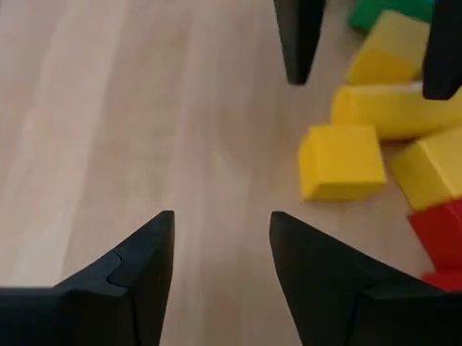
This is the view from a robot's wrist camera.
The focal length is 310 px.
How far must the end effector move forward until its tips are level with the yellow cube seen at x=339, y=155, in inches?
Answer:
1.7
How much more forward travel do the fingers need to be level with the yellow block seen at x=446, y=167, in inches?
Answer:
1.5
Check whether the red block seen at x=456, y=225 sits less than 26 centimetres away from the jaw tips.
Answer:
Yes
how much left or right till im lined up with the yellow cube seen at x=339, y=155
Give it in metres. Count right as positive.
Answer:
0.058
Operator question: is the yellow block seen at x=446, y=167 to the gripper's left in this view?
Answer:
No
